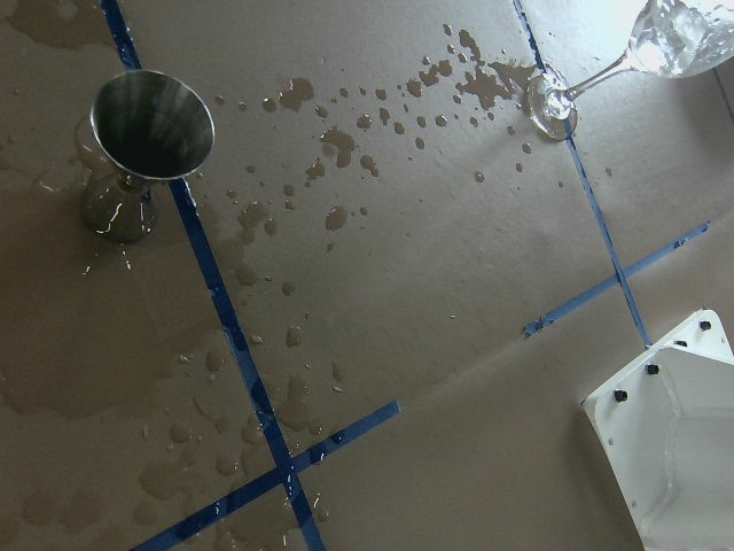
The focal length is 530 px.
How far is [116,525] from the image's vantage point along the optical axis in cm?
28.1

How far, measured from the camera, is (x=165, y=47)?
347mm

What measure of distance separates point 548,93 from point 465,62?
4.22 inches

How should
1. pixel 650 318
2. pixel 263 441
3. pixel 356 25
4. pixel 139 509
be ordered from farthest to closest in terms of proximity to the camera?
pixel 650 318
pixel 356 25
pixel 263 441
pixel 139 509

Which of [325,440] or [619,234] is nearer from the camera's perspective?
[325,440]

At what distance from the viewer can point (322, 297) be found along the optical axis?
14.54 inches

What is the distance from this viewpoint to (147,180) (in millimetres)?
211

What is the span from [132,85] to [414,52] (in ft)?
0.98

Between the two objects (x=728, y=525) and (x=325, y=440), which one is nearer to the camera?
(x=325, y=440)

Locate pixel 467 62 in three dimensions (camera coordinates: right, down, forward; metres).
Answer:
(0.092, -0.199, 0.492)

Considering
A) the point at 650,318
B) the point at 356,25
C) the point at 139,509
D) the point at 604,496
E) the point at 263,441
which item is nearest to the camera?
the point at 139,509

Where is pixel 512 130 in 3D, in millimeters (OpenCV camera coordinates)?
(137, -140, 505)

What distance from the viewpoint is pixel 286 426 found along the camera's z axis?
339 mm

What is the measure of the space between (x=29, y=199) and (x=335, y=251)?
18.7 cm

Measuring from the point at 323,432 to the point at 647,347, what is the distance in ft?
1.22

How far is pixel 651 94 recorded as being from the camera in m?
0.65

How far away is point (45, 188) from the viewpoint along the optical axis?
11.60 inches

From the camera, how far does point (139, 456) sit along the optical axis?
0.962 feet

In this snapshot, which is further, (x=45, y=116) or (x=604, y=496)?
(x=604, y=496)

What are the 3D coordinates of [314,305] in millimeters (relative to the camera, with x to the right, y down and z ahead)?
(-36, 19, 365)

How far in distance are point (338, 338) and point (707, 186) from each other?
22.40 inches

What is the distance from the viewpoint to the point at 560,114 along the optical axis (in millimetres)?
544

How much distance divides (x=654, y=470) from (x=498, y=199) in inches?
11.67
